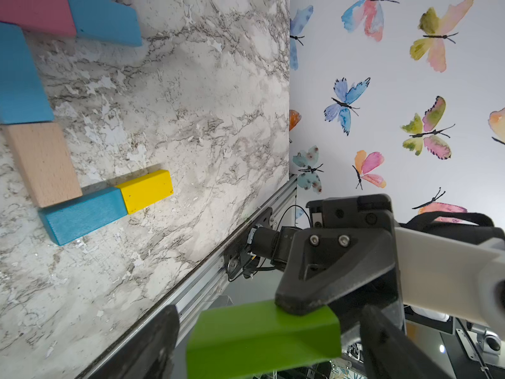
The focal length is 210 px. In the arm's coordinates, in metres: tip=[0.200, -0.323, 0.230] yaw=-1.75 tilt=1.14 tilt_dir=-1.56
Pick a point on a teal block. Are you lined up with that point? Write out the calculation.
Teal block: at (84, 215)
Going straight down, the gripper lands at: (268, 313)
Offset right in the image: about 0.023 m, after correcting for the viewing angle (in raw pixels, the point is left of the landing spot)
Offset up in the image: about 0.000 m
Image right, in the arm's axes = (cos(yaw), sin(yaw)) = (cos(-1.75), sin(-1.75)) = (-0.178, -0.984)
Image up, in the arm's axes = (-sin(yaw), cos(yaw)) = (0.984, -0.178)
Move = offset right * image right + offset up * image up = 0.023 * (-0.178, -0.984) + 0.000 * (0.984, -0.178) = (-0.004, -0.023) m
New position = tip + move = (0.200, -0.323) + (-0.004, -0.023) = (0.196, -0.346) m
Length of the move = sqrt((-0.004)^2 + (-0.023)^2) = 0.023 m
Lined up (within 0.02 m)? 0.023 >= 0.02, so no
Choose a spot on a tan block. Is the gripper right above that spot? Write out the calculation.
Tan block: at (44, 164)
Going straight down, the gripper lands at: (268, 313)
Offset right in the image: about 0.007 m, after correcting for the viewing angle (in raw pixels, the point is left of the landing spot)
Offset up in the image: about 0.048 m
Image right, in the arm's axes = (cos(yaw), sin(yaw)) = (cos(-1.75), sin(-1.75)) = (-0.178, -0.984)
Image up, in the arm's axes = (-sin(yaw), cos(yaw)) = (0.984, -0.178)
Move = offset right * image right + offset up * image up = 0.007 * (-0.178, -0.984) + 0.048 * (0.984, -0.178) = (0.046, -0.015) m
New position = tip + move = (0.200, -0.323) + (0.046, -0.015) = (0.246, -0.338) m
Length of the move = sqrt(0.046^2 + (-0.015)^2) = 0.048 m
Lined up (within 0.02 m)? 0.048 >= 0.02, so no
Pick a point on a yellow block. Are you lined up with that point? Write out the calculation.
Yellow block: at (144, 190)
Going straight down, the gripper lands at: (268, 313)
Offset right in the image: about 0.084 m, after correcting for the viewing angle (in raw pixels, the point is left of the landing spot)
Offset up in the image: about 0.006 m
Image right, in the arm's axes = (cos(yaw), sin(yaw)) = (cos(-1.75), sin(-1.75)) = (-0.178, -0.984)
Image up, in the arm's axes = (-sin(yaw), cos(yaw)) = (0.984, -0.178)
Move = offset right * image right + offset up * image up = 0.084 * (-0.178, -0.984) + 0.006 * (0.984, -0.178) = (-0.009, -0.084) m
New position = tip + move = (0.200, -0.323) + (-0.009, -0.084) = (0.191, -0.407) m
Length of the move = sqrt((-0.009)^2 + (-0.084)^2) = 0.084 m
Lined up (within 0.02 m)? 0.084 >= 0.02, so no
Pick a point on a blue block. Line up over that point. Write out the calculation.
Blue block: at (106, 22)
Going straight down, the gripper lands at: (268, 313)
Offset right in the image: about 0.072 m, after correcting for the viewing angle (in raw pixels, the point is left of the landing spot)
Offset up in the image: about 0.157 m
Image right, in the arm's axes = (cos(yaw), sin(yaw)) = (cos(-1.75), sin(-1.75)) = (-0.178, -0.984)
Image up, in the arm's axes = (-sin(yaw), cos(yaw)) = (0.984, -0.178)
Move = offset right * image right + offset up * image up = 0.072 * (-0.178, -0.984) + 0.157 * (0.984, -0.178) = (0.142, -0.099) m
New position = tip + move = (0.200, -0.323) + (0.142, -0.099) = (0.342, -0.422) m
Length of the move = sqrt(0.142^2 + (-0.099)^2) = 0.173 m
Lined up to begin with (within 0.02 m)? 0.173 >= 0.02, so no
